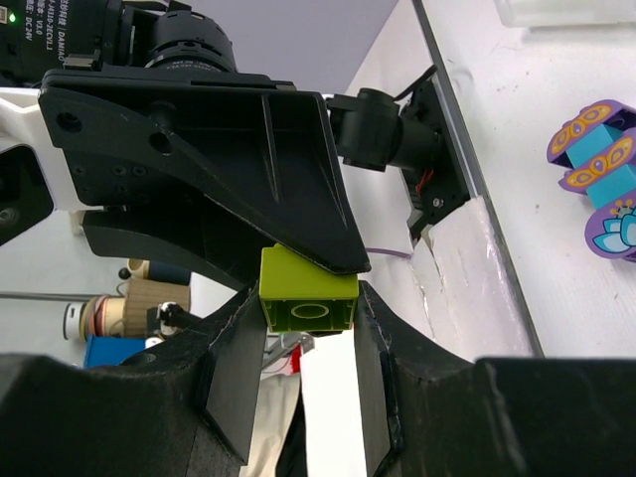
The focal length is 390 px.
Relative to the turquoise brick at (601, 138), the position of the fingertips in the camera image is lower.
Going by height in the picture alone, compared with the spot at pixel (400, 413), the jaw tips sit higher.
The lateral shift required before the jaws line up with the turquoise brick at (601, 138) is 8 inches right.
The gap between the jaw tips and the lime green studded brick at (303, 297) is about 1 inch.
